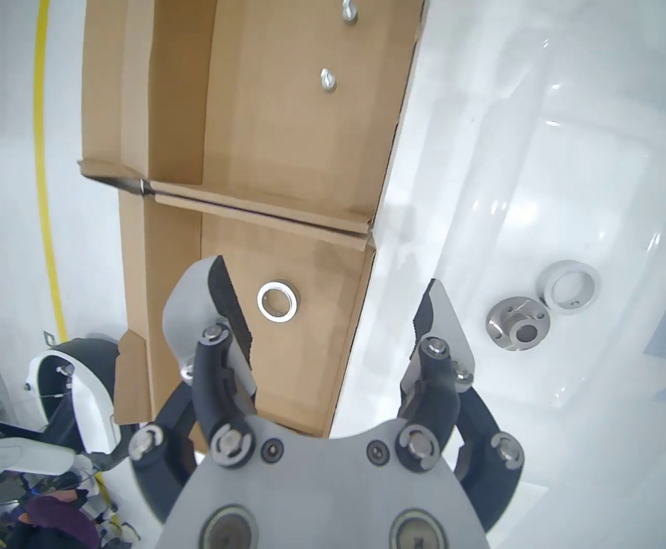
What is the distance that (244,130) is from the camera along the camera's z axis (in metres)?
0.258

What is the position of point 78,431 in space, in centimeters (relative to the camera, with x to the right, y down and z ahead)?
(-131.8, 82.5, 121.6)

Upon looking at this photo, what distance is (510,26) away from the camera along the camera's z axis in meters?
0.181

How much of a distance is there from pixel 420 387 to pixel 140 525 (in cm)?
358.7

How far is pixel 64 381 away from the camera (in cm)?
123.0

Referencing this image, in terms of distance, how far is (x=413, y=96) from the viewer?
8.41 inches

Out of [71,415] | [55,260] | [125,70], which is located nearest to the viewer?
[125,70]

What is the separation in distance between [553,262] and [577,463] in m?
0.266

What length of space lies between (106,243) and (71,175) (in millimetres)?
384

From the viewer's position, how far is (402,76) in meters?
0.208

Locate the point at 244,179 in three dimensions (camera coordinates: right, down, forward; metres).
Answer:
(-0.088, -0.109, 0.271)

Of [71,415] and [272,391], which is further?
[71,415]

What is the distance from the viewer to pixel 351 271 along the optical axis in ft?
0.873

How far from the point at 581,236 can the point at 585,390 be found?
16.8 cm

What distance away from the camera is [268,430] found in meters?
0.063

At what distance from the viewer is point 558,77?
183 millimetres

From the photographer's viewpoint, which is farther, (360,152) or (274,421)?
(274,421)
